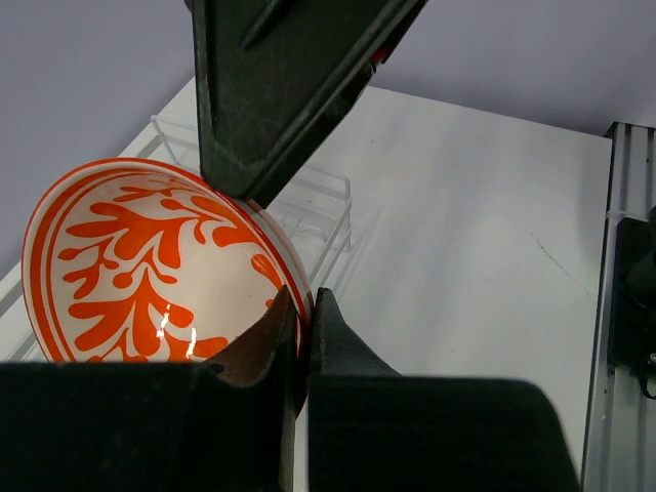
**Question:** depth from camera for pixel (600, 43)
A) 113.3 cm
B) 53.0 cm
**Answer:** B

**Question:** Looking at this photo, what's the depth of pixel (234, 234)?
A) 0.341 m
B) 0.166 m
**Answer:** B

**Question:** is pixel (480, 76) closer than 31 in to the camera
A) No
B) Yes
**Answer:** B

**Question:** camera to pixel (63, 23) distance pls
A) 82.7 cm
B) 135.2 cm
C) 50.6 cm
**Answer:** C

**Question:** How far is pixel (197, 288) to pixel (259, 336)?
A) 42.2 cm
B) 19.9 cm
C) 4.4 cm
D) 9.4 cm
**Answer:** D

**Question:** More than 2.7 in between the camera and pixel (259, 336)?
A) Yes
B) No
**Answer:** A

